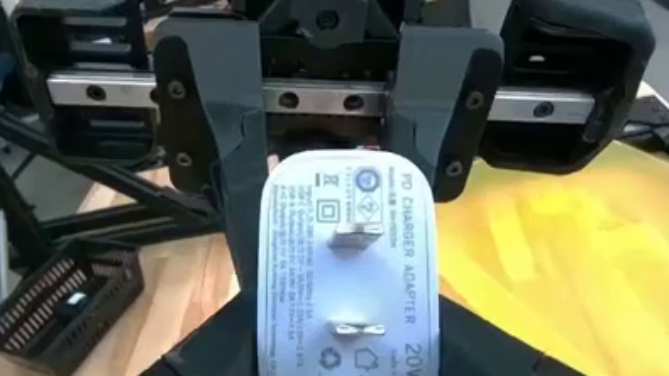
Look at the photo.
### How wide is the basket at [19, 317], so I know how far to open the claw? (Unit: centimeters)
I'd put it at 15.6cm.

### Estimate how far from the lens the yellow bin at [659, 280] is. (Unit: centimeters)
About 43.0cm.

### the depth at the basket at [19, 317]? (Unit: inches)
Somewhere near 22.1in.

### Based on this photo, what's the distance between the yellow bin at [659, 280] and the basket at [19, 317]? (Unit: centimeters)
Close to 58.4cm.

